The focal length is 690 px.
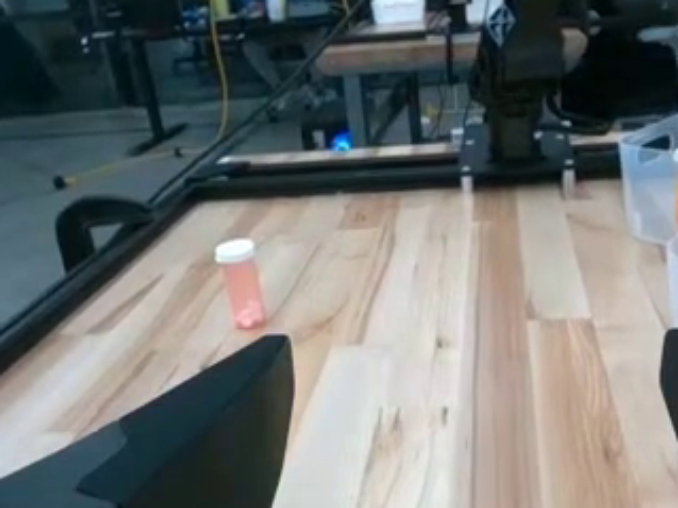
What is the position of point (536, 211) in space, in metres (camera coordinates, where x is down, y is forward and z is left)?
(-0.040, 0.634, -0.187)

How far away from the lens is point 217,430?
0.079 metres

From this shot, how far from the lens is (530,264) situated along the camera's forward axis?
21.11 inches

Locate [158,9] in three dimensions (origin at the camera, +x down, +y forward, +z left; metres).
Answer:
(-1.213, 3.495, 0.884)

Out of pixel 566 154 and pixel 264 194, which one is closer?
pixel 566 154

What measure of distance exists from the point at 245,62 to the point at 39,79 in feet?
4.569

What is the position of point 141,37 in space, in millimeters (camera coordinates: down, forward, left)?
(-1064, 3468, 957)

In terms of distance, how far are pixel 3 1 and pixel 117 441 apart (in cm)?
464.6

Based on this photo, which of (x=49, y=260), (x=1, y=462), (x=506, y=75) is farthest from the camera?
(x=49, y=260)

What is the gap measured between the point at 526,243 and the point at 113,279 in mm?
357

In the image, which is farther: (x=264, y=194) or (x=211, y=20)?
(x=211, y=20)

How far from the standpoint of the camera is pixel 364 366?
1.438 ft

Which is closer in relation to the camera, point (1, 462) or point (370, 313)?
point (1, 462)

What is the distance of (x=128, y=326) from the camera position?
53.4 cm

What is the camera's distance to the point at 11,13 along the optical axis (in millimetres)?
4100

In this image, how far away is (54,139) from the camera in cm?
418.6

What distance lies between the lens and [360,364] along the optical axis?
43.9 cm

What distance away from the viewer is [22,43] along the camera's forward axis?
4152mm

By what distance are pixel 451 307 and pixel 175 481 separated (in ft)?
1.425

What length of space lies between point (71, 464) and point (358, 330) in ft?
1.359

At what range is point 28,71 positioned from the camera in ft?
13.819

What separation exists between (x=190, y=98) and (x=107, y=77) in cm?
65.9

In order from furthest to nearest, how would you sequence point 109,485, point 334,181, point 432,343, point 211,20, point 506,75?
point 211,20 > point 334,181 > point 506,75 > point 432,343 > point 109,485
